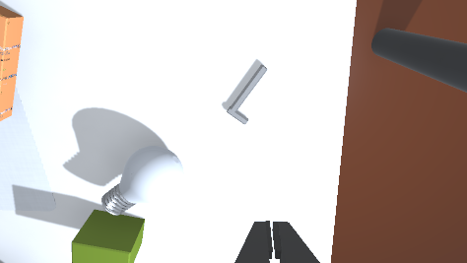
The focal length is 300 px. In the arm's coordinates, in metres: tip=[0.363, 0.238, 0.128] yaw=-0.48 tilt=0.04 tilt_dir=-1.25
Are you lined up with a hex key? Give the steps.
Hex key: pixel (244, 95)
Spot straight below the gripper: (252, 92)
Error right in the picture ≈ -0.007 m
Error up in the picture ≈ -0.001 m
Picture right, in the arm's axes = (cos(yaw), sin(yaw)) = (cos(-0.48), sin(-0.48)) = (0.887, -0.462)
Picture up, in the arm's axes = (-sin(yaw), cos(yaw)) = (0.462, 0.887)
Move = error right × picture right + error up × picture up = -0.007 × (0.887, -0.462) + (-0.001) × (0.462, 0.887) = (-0.007, 0.002) m
Target = tip + move = (0.363, 0.238) + (-0.007, 0.002) = (0.356, 0.240) m
Distance to move = √((-0.007)² + 0.002²) = 0.007 m
Lined up (within 0.02 m)? 0.007 < 0.02, so yes
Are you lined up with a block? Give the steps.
Block: pixel (107, 243)
Spot straight below the gripper: (252, 92)
Error right in the picture ≈ -0.142 m
Error up in the picture ≈ -0.139 m
Picture right, in the arm's axes = (cos(yaw), sin(yaw)) = (cos(-0.48), sin(-0.48)) = (0.887, -0.462)
Picture up, in the arm's axes = (-sin(yaw), cos(yaw)) = (0.462, 0.887)
Move = error right × picture right + error up × picture up = -0.142 × (0.887, -0.462) + (-0.139) × (0.462, 0.887) = (-0.190, -0.058) m
Target = tip + move = (0.363, 0.238) + (-0.190, -0.058) = (0.173, 0.180) m
Distance to move = √((-0.190)² + (-0.058)²) = 0.199 m
Lined up (within 0.02 m)? 0.199 ≥ 0.02, so no
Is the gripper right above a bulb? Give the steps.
Bulb: pixel (146, 179)
Spot straight below the gripper: (252, 92)
Error right in the picture ≈ -0.091 m
Error up in the picture ≈ -0.062 m
Picture right, in the arm's axes = (cos(yaw), sin(yaw)) = (cos(-0.48), sin(-0.48)) = (0.887, -0.462)
Picture up, in the arm's axes = (-sin(yaw), cos(yaw)) = (0.462, 0.887)
Move = error right × picture right + error up × picture up = -0.091 × (0.887, -0.462) + (-0.062) × (0.462, 0.887) = (-0.109, -0.013) m
Target = tip + move = (0.363, 0.238) + (-0.109, -0.013) = (0.254, 0.225) m
Distance to move = √((-0.109)² + (-0.013)²) = 0.110 m
Lined up (within 0.02 m)? 0.110 ≥ 0.02, so no
